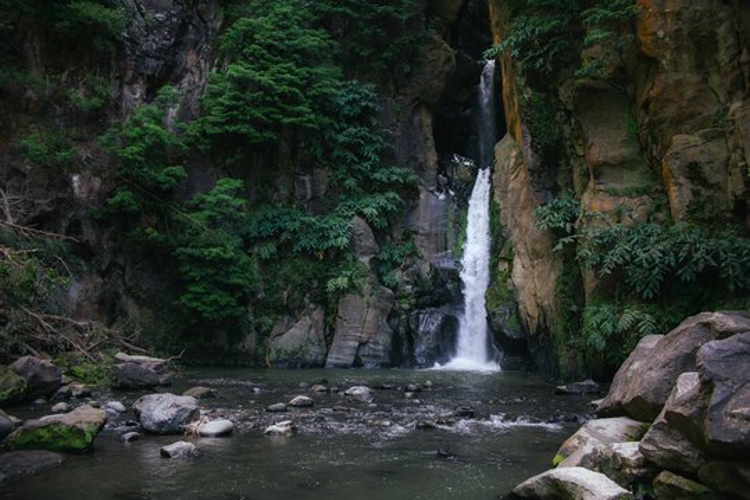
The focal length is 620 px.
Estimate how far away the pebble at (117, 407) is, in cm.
1020.7
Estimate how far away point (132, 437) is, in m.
8.172
